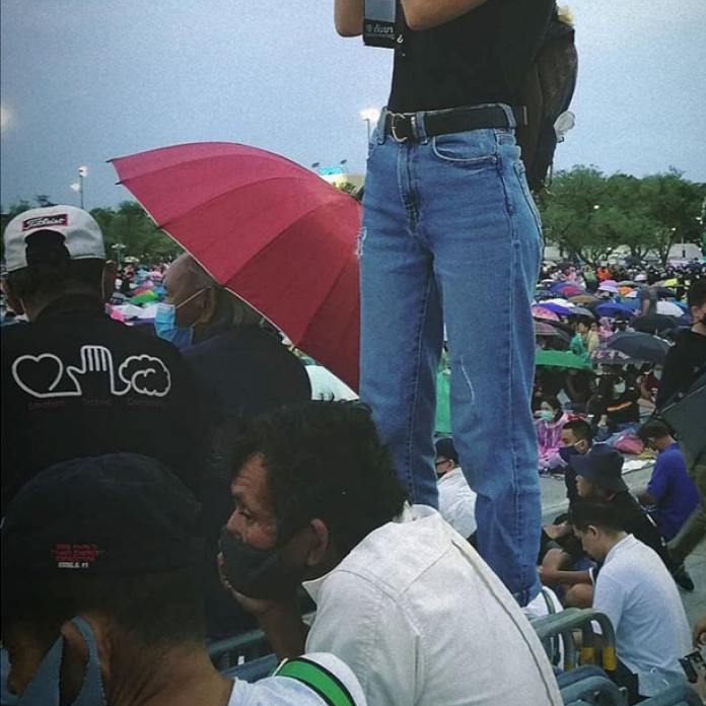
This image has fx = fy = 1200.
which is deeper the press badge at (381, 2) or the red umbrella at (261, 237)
the red umbrella
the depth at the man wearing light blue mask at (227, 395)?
240.5 cm
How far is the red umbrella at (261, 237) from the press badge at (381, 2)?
65.7 cm
